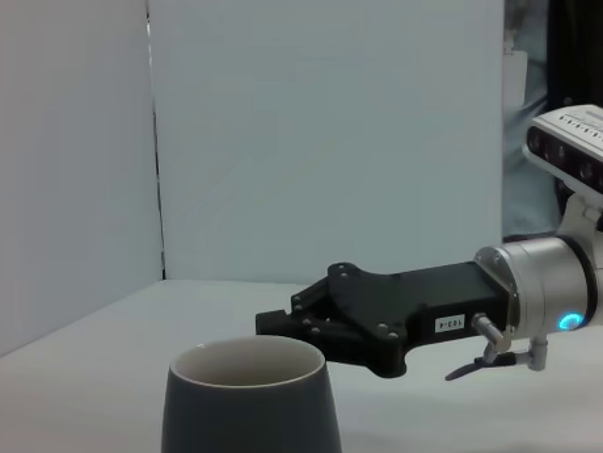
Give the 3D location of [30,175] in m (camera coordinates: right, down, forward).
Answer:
(-0.246, -0.047, 0.714)

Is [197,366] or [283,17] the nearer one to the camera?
[197,366]

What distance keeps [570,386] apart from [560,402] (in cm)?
3.2

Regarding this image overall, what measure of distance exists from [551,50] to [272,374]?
1.357 meters

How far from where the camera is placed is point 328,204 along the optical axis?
0.904m

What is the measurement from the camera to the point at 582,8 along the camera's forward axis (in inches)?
62.29

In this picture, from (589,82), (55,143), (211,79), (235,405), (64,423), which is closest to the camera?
(235,405)

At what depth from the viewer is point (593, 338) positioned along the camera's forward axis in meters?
0.706

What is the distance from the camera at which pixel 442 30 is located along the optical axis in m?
0.827

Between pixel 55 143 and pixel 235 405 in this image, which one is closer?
pixel 235 405

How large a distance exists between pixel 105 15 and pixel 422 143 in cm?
35.8

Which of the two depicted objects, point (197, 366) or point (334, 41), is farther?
point (334, 41)

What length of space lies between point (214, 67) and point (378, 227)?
25.9cm

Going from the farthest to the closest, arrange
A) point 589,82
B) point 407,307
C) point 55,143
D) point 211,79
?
point 589,82 > point 211,79 > point 55,143 > point 407,307

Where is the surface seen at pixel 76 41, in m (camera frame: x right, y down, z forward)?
(-0.220, -0.181, 0.770)

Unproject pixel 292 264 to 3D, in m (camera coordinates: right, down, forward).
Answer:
(-0.010, 0.045, 0.934)

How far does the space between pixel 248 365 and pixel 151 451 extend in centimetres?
11.8

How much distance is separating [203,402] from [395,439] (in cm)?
18.5

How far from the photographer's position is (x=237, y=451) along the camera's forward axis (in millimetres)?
367

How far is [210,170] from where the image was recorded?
93.6 cm

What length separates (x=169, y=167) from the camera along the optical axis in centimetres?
94.9

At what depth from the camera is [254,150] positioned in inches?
35.96

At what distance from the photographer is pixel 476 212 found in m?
0.861
